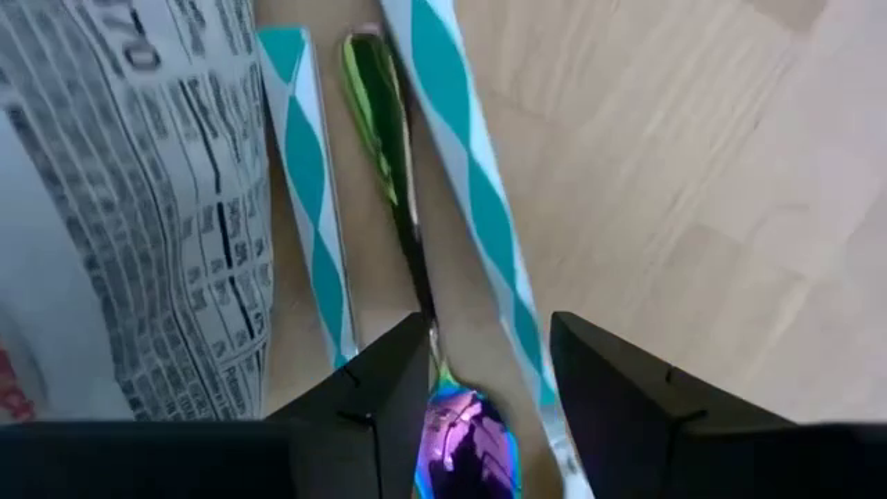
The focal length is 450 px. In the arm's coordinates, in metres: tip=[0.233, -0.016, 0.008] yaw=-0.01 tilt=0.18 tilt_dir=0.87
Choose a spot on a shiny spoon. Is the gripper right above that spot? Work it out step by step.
Shiny spoon: at (404, 208)
Going straight down, the gripper lands at: (479, 310)
Offset right in the image ≈ -0.019 m
Offset up in the image ≈ 0.028 m
Image right, in the arm's axes = (cos(yaw), sin(yaw)) = (cos(-0.01), sin(-0.01)) = (1.000, -0.010)
Image up, in the arm's axes = (-sin(yaw), cos(yaw)) = (0.010, 1.000)
Move = offset right × image right + offset up × image up = -0.019 × (1.000, -0.010) + 0.028 × (0.010, 1.000) = (-0.019, 0.028) m
New position = tip + move = (0.233, -0.016) + (-0.019, 0.028) = (0.214, 0.012) m
Length of the move = √((-0.019)² + 0.028²) = 0.034 m
Lined up (within 0.02 m)? 0.034 ≥ 0.02, so no
